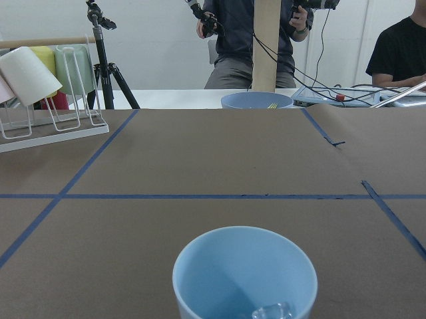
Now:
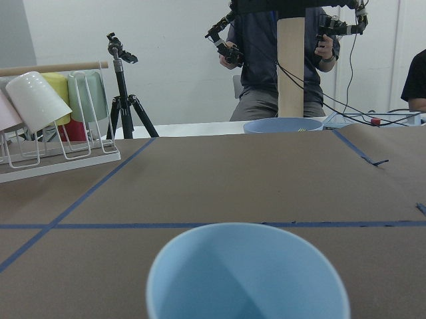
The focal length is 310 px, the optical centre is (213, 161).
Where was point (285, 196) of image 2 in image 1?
[259, 172]
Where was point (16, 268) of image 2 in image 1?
[41, 233]
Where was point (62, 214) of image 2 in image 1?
[68, 186]
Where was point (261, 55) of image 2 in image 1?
[238, 22]
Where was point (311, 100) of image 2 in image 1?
[284, 70]
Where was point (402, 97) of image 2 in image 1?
[366, 71]
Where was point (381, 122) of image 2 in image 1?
[344, 98]
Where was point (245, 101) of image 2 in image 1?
[220, 69]
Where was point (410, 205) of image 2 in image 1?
[357, 181]
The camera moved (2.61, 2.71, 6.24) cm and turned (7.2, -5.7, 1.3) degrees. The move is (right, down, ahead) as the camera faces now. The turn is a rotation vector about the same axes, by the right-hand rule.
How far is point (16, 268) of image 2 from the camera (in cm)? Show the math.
In image 1: (41, 233)
Lens distortion: small
Corrected for the turn = (41, 233) rotated by (-7.2, 5.7, -1.3) degrees = (76, 274)
Parallax in x = 76 − 16 = 60 px
Pixels from centre = 76 − 213 = -137 px
Depth = (focal length × move right − pixels from centre × move ahead) / parallax = (310 × 2.61 − (-137) × 6.24) / 60 = (809.1 − (-854.88)) / 60 = 1663.98 / 60 = 27.7 cm
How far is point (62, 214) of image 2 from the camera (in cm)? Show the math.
In image 1: (68, 186)
Lens distortion: small
Corrected for the turn = (68, 186) rotated by (-7.2, 5.7, -1.3) degrees = (103, 227)
Parallax in x = 103 − 62 = 41 px
Pixels from centre = 103 − 213 = -110 px
Depth = (focal length × move right − pixels from centre × move ahead) / parallax = (310 × 2.61 − (-110) × 6.24) / 41 = (809.1 − (-686.4)) / 41 = 1495.5 / 41 = 36.5 cm
